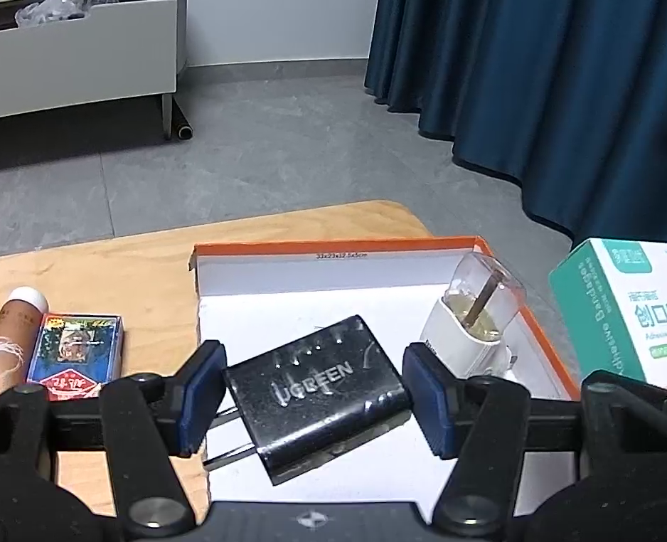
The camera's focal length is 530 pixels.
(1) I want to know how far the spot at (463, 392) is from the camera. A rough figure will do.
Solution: That's 0.1 m.
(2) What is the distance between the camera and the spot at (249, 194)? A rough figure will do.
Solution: Roughly 1.2 m.
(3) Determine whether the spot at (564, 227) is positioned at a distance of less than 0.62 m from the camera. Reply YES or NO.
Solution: NO
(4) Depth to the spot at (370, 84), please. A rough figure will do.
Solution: The camera is 1.8 m from the spot at (370, 84).
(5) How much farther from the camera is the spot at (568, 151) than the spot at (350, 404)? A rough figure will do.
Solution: The gap is 1.0 m.
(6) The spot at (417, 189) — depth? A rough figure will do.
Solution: Its depth is about 1.3 m.
